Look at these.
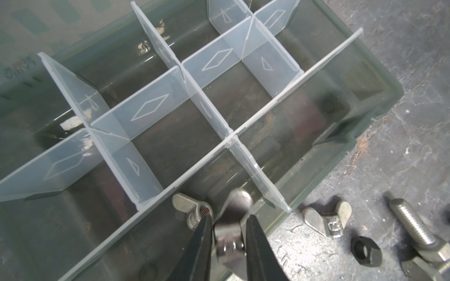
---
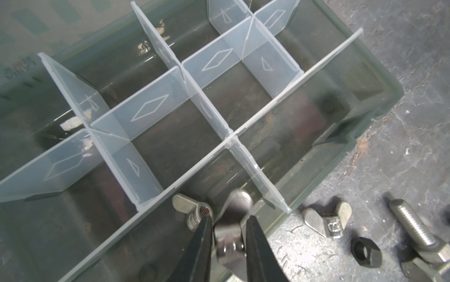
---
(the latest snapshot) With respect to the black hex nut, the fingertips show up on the left side of the frame.
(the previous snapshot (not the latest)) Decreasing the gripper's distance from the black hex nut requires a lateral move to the right.
